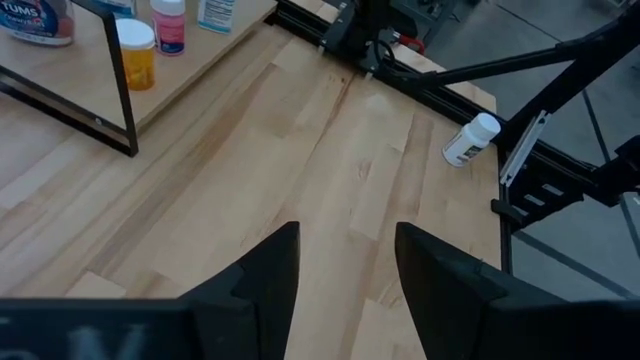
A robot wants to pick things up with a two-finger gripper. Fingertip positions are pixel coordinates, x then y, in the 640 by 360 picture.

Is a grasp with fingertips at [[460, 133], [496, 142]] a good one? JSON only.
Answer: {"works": true}

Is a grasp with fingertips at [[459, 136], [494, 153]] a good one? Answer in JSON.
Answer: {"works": false, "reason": "slips"}

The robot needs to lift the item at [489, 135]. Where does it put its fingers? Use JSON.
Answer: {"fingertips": [[462, 121], [492, 148]]}

